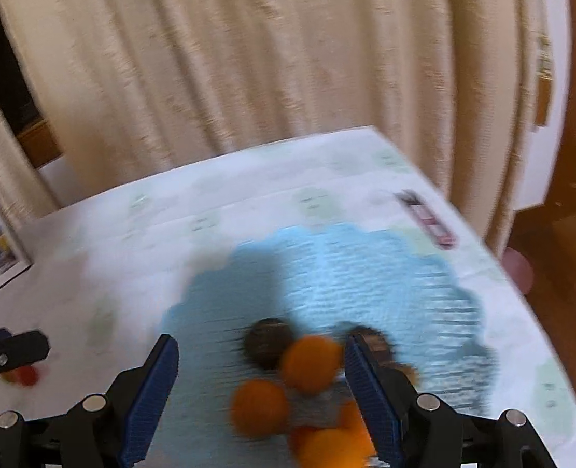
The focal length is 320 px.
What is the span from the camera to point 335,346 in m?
0.195

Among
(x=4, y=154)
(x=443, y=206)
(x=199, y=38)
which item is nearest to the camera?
(x=443, y=206)

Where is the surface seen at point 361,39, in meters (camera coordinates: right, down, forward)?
(0.170, -0.431, 0.595)

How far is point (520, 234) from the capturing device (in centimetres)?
117.3

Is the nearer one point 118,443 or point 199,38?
point 118,443

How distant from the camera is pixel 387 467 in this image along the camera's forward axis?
139 millimetres

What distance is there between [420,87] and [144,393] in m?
0.786

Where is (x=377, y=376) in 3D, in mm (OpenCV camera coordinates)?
(28, 42, 86)

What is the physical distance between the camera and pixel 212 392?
213 mm

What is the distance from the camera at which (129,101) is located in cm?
51.6

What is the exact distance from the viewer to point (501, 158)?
28.04 inches

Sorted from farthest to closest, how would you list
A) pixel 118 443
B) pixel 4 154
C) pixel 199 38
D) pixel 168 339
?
pixel 4 154 > pixel 199 38 > pixel 168 339 > pixel 118 443

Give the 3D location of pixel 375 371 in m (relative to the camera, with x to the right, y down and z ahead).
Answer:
(0.027, 0.041, 0.088)

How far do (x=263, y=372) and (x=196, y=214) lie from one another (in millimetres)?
240

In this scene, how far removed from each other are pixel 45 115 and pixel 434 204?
2.320 feet

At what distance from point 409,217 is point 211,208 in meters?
0.238

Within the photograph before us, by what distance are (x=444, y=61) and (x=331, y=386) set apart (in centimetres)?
70.0

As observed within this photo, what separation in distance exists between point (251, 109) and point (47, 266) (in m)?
0.544

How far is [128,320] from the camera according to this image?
280mm

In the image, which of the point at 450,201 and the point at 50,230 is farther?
the point at 450,201

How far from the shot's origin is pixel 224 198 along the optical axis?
0.407 metres

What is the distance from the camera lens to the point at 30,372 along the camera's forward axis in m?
0.228

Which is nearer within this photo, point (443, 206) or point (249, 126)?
point (443, 206)
